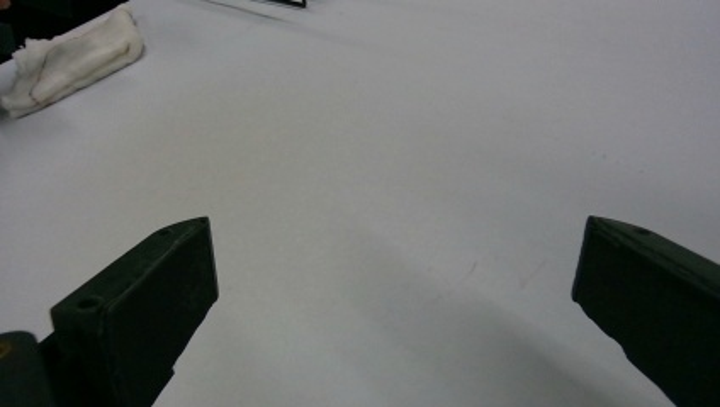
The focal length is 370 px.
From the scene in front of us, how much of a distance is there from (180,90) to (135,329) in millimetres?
288

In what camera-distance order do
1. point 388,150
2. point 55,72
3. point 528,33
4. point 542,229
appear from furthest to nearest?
point 55,72 → point 528,33 → point 388,150 → point 542,229

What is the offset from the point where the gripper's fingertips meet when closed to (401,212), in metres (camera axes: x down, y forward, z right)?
(-0.002, 0.059, 0.011)

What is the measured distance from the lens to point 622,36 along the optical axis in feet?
0.695

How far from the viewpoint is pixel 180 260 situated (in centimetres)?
7.7

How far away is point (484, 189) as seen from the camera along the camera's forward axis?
0.554ft

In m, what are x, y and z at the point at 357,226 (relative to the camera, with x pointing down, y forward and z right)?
(0.011, 0.173, -0.001)

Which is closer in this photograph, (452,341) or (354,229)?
(452,341)

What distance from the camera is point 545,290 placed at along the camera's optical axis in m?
0.133

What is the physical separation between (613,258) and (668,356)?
1.9 centimetres

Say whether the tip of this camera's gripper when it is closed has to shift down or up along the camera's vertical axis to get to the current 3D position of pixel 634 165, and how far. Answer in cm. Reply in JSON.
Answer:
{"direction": "up", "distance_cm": 2.3}

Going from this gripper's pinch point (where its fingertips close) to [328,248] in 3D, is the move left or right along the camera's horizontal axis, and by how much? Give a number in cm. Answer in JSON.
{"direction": "left", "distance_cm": 2.3}

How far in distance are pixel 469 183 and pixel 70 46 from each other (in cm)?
42.7

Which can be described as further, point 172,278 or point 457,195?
point 457,195

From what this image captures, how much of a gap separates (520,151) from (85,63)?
0.401 m

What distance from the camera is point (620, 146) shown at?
0.541 feet

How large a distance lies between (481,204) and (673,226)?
0.069 meters

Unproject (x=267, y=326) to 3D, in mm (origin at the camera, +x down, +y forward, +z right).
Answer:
(51, 151, -38)

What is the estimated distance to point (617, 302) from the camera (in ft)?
0.252

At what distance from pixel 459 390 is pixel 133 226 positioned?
19.1 cm

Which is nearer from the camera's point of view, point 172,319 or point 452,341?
point 172,319

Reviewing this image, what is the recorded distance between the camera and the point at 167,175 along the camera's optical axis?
23.4 cm

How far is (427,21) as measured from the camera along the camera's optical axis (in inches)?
10.94

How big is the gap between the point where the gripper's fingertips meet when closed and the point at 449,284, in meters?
0.048

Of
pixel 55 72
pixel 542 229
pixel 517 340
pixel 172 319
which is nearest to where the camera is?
pixel 172 319

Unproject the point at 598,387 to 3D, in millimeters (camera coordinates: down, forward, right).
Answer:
(56, 112, 73)

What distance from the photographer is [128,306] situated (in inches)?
2.41
